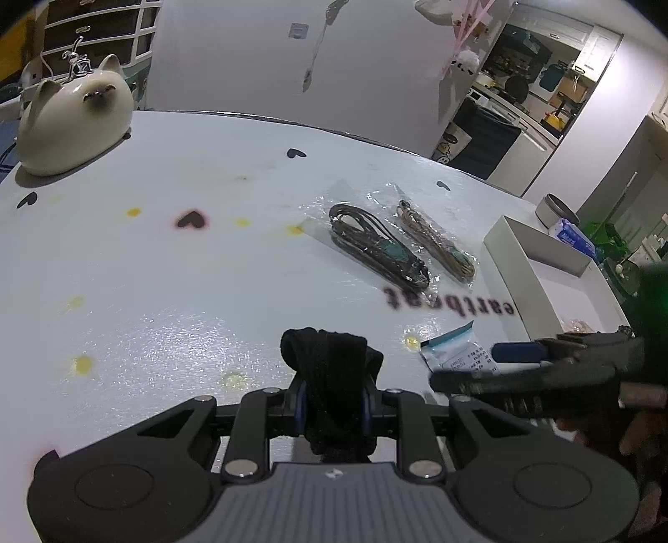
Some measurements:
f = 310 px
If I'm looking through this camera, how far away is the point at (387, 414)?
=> about 10cm
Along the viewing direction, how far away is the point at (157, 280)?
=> about 22cm
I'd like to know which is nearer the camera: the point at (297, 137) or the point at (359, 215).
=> the point at (359, 215)
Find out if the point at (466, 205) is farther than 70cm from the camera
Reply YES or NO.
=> NO
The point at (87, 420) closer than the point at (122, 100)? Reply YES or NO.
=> YES
